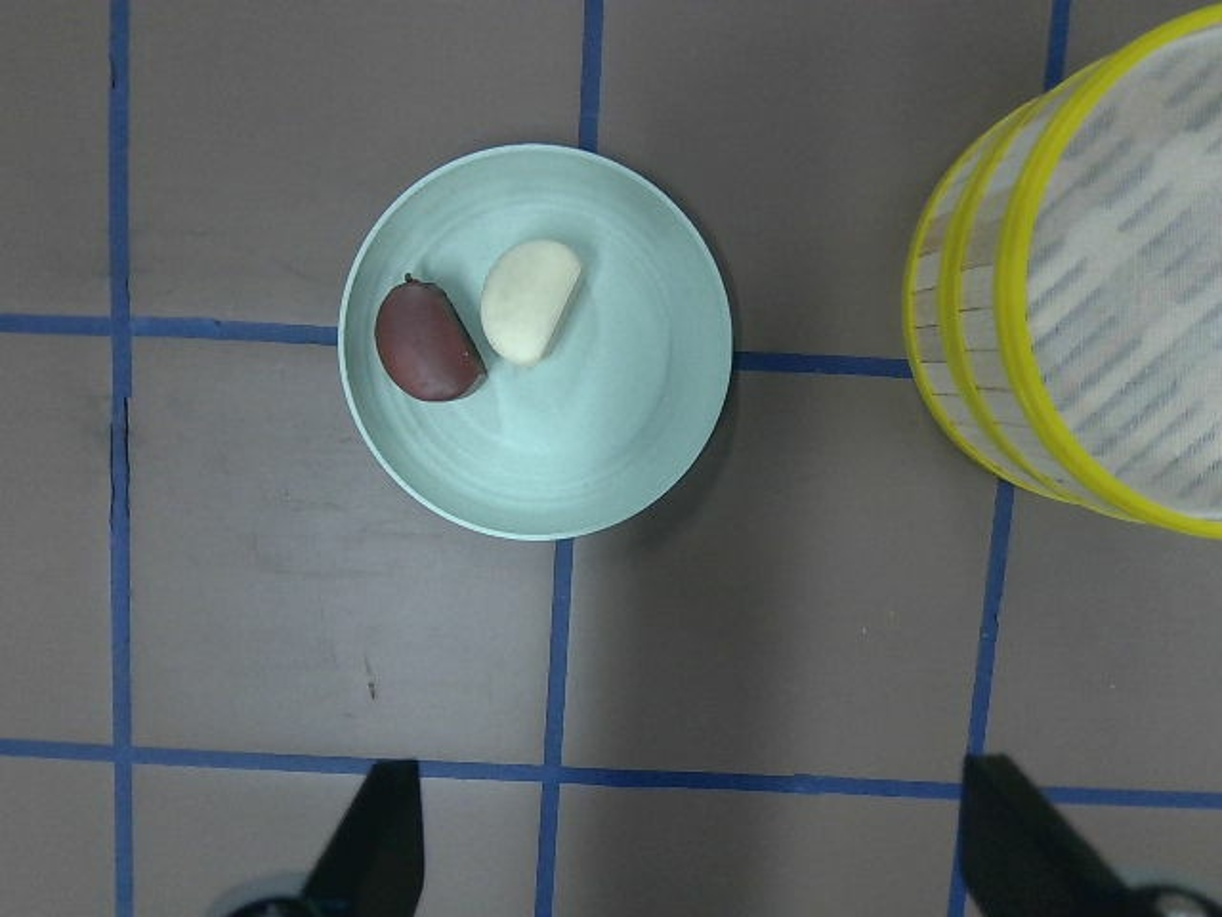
the pale green plate real width = 19.8 cm.
the pale green plate depth = 47.6 cm.
